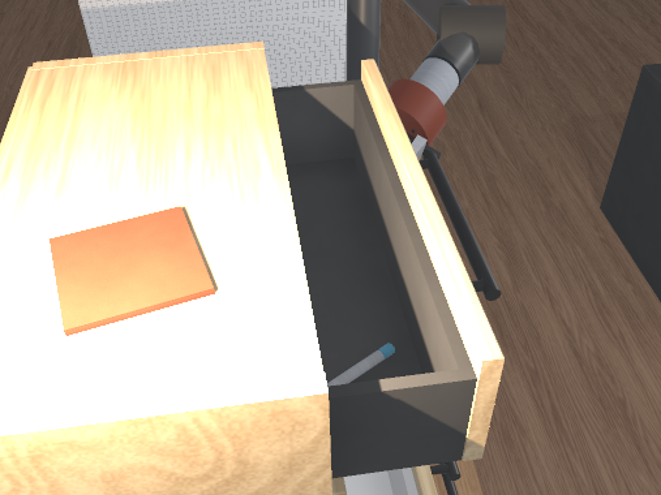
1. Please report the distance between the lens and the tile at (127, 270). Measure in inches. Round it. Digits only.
15
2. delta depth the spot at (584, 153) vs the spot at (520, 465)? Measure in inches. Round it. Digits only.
38
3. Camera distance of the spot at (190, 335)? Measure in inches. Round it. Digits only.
14
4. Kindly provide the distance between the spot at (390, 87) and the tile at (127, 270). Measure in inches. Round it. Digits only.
19
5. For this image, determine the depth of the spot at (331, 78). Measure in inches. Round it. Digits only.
65
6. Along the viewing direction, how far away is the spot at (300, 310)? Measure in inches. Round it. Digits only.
15
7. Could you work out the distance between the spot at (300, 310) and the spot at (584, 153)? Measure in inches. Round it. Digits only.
96
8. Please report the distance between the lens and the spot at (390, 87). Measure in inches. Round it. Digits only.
31
